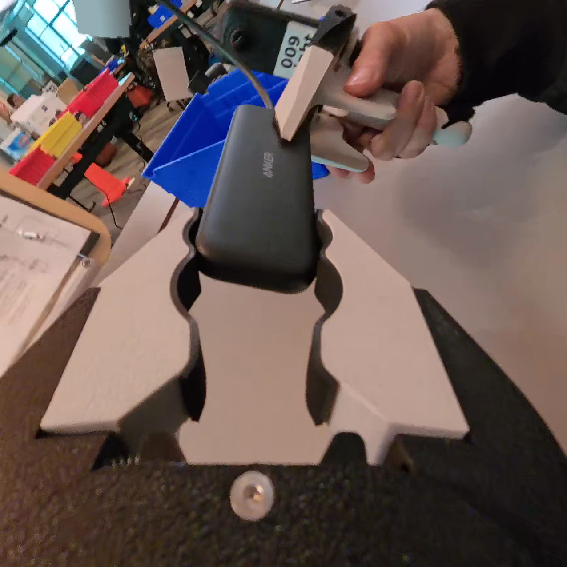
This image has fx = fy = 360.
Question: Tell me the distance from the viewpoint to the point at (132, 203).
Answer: 304.2 centimetres

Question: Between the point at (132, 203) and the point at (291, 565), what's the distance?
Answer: 337.9 centimetres

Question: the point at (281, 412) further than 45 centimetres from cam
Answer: no

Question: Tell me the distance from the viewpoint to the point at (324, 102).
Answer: 18.3 centimetres

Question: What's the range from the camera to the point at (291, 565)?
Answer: 4.8 centimetres

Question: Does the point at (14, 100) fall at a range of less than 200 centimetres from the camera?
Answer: no

